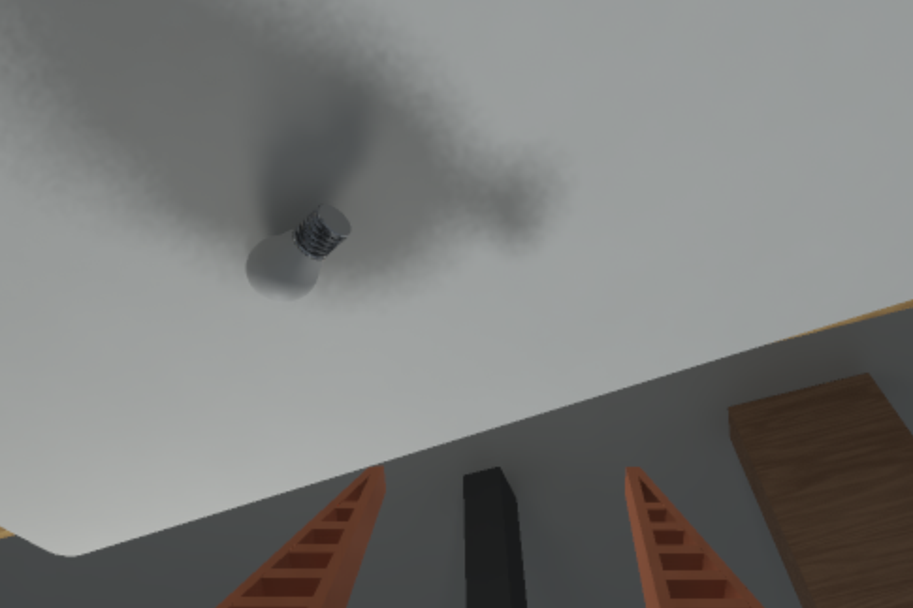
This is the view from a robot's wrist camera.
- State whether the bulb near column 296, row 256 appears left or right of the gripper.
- I'd say left.
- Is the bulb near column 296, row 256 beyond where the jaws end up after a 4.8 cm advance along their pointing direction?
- yes
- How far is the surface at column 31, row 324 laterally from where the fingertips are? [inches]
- It comes to 9 in to the left.
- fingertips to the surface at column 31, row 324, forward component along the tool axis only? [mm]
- Approximately 115 mm.
